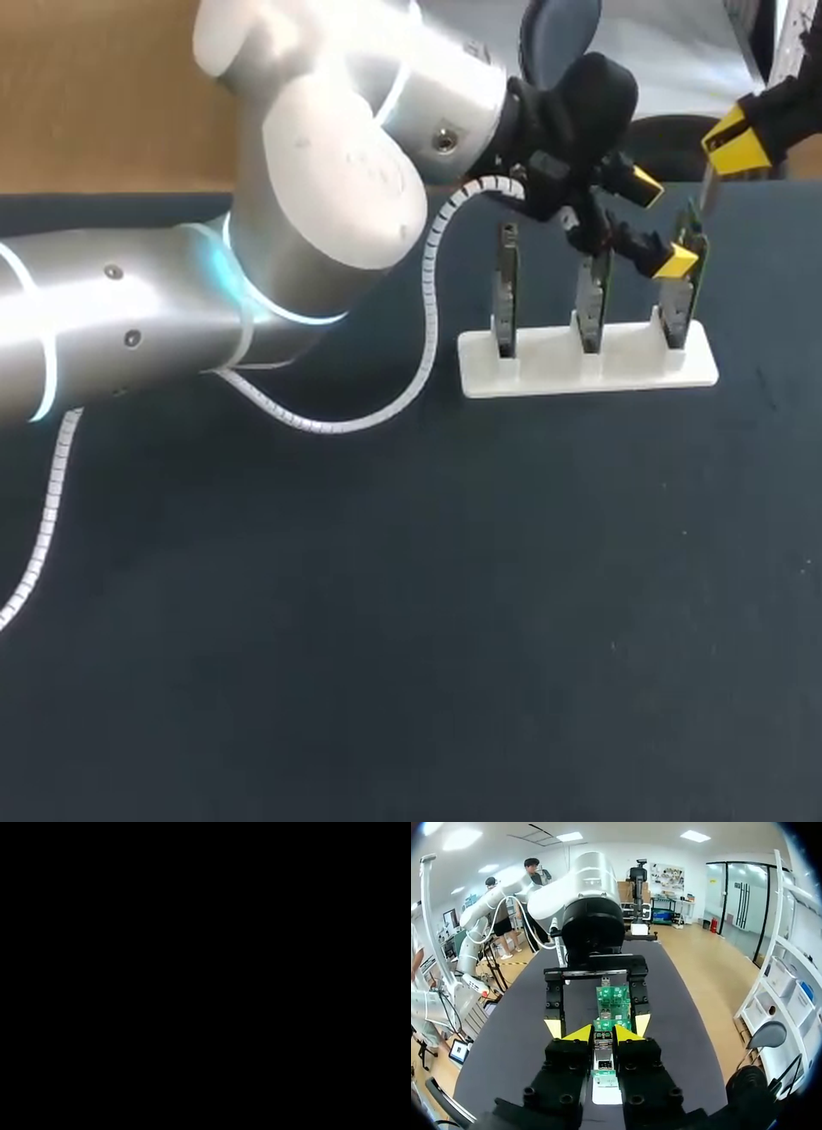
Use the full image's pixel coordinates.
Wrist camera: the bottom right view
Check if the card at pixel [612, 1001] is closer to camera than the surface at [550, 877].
yes
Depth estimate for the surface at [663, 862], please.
2.82 meters
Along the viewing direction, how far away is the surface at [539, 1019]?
0.36 meters
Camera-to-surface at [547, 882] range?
3.01 meters
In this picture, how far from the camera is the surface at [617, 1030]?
0.11 meters
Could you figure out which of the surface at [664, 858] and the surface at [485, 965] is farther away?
the surface at [664, 858]
